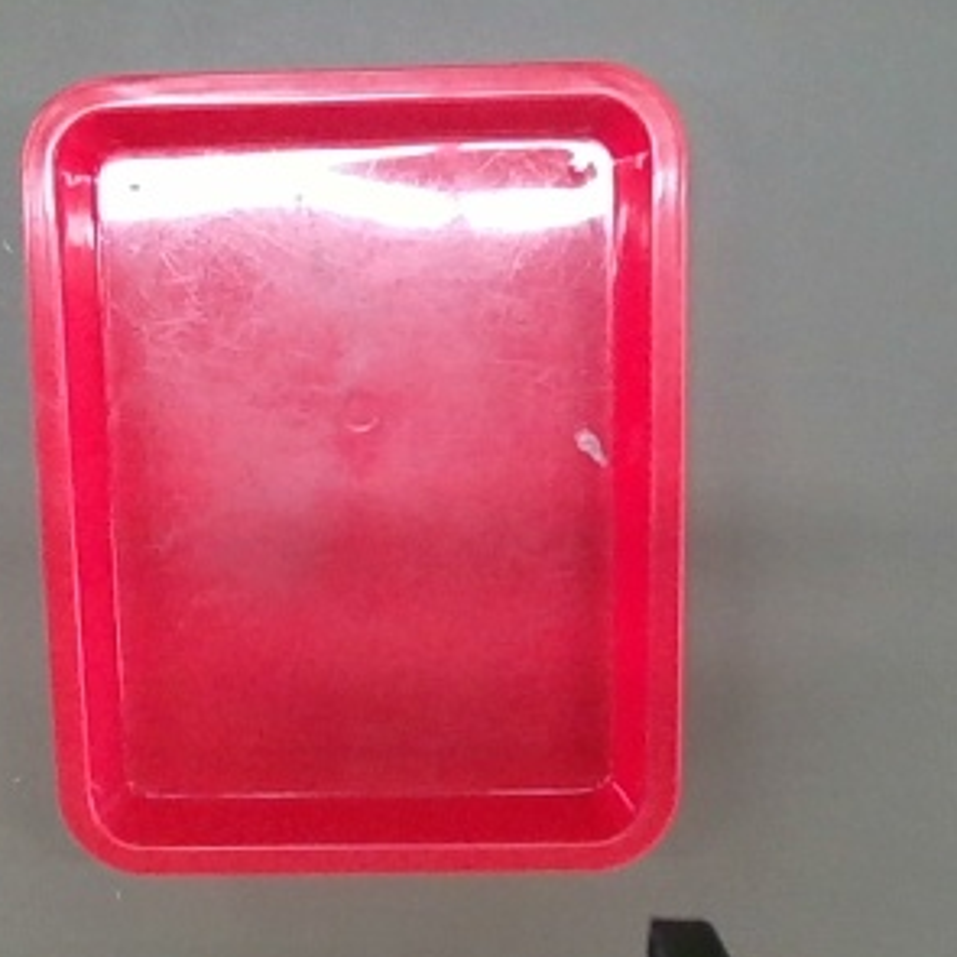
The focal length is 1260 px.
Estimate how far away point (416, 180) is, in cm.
52.5
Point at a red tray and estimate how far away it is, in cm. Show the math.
Location: (368, 488)
Edge pixels: (353, 74), (361, 872)
Apparent size = sqrt((361 - 353)^2 + (872 - 74)^2) = 798 px
Actual size ≈ 32.9 cm
Distance from the camera = focal length * actual size / apparent size = 1260 * 32.9 / 798 = 51.9 cm
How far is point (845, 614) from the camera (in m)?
0.546
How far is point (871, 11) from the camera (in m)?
0.511
